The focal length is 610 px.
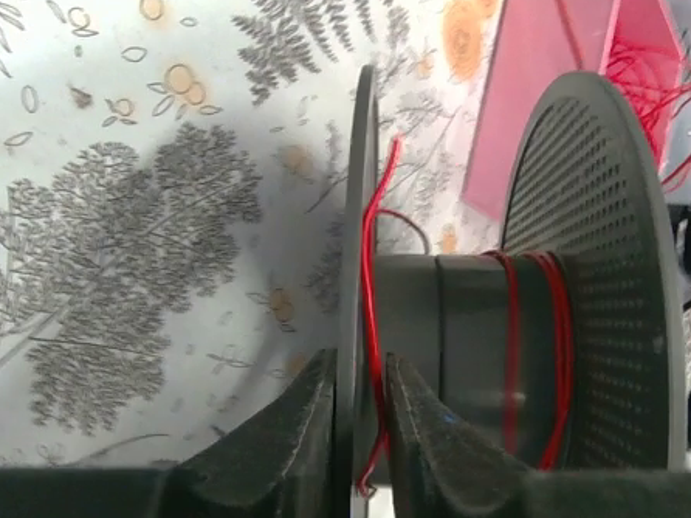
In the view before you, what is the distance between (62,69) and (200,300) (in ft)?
0.298

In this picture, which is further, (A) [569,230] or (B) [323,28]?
(B) [323,28]

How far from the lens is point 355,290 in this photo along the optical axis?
0.409ft

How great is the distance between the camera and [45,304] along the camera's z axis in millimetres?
190

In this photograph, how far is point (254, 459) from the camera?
0.266 ft

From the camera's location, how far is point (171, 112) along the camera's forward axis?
21.8cm

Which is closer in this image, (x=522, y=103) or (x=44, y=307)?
(x=44, y=307)

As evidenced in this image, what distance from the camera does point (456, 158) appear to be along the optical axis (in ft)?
1.184

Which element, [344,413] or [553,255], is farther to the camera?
[553,255]

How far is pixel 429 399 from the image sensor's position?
0.107 m

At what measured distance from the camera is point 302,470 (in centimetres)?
7.7

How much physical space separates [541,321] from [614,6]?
23.9 centimetres

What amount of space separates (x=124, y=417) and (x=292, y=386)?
0.122m

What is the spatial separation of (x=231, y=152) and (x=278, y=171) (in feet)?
0.081

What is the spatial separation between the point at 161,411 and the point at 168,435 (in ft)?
0.033

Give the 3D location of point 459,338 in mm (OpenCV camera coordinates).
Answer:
(34, 24, 181)

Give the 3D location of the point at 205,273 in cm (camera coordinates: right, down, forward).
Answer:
(-5.3, 0.6, 23.4)

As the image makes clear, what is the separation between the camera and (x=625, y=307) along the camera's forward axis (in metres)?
0.142

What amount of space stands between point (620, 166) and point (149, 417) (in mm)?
177

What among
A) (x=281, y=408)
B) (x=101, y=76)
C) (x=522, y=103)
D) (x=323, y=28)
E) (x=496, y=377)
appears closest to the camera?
(x=281, y=408)

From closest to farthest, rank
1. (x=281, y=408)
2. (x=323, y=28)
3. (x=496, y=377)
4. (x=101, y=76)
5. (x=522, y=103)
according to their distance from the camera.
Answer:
(x=281, y=408), (x=496, y=377), (x=101, y=76), (x=323, y=28), (x=522, y=103)

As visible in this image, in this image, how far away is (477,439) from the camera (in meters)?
0.089

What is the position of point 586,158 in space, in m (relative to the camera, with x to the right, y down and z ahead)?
(0.069, -0.029, 0.174)
